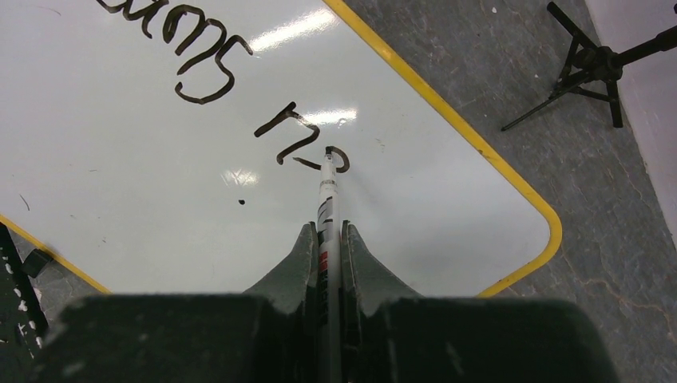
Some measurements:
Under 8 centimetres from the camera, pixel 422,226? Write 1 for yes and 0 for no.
0
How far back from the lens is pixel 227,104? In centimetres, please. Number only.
18.8
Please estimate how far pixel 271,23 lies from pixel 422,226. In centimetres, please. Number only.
13.2
